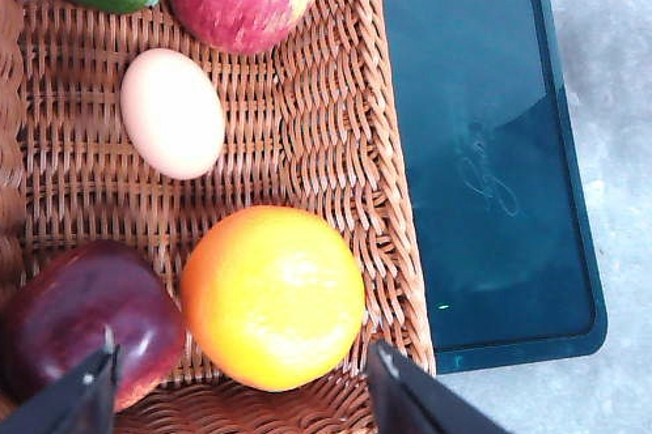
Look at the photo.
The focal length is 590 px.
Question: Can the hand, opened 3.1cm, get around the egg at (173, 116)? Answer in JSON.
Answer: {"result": false}

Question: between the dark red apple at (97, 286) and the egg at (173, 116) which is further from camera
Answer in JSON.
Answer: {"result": "egg"}

